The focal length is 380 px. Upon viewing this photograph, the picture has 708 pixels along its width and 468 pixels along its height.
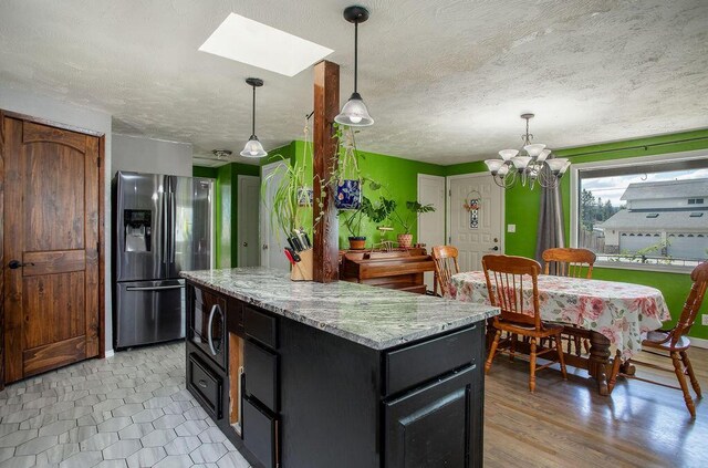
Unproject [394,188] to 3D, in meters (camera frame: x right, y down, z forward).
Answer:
(0.59, -0.66, 5.60)

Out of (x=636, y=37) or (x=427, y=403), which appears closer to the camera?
(x=427, y=403)

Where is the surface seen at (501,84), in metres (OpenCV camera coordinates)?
(1.06, -1.07, 2.75)

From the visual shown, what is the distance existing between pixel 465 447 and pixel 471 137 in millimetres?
3638

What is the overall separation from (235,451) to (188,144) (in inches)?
148

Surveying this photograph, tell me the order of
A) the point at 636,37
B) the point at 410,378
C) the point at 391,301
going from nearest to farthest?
the point at 410,378
the point at 391,301
the point at 636,37

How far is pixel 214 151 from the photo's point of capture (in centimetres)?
518

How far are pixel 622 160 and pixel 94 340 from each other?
585 centimetres

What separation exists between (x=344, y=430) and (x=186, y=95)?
2.77 metres

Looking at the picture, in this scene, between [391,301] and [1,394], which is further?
[1,394]

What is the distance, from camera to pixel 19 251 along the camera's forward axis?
2945mm

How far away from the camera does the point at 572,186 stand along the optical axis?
4.87 meters

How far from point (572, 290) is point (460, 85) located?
1.70 meters

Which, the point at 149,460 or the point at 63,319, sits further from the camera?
the point at 63,319

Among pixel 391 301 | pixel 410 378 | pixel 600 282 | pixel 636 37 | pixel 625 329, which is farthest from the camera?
pixel 600 282

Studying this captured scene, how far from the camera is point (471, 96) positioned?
3.02 m

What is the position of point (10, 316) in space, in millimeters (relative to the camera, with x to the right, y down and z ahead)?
(-2598, 627, 2895)

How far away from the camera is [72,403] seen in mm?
2619

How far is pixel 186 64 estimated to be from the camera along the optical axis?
2.43 m

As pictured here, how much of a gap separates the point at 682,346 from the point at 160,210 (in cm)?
439

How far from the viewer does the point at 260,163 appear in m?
5.92

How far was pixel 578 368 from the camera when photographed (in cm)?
317

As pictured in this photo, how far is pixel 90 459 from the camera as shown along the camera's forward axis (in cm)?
198
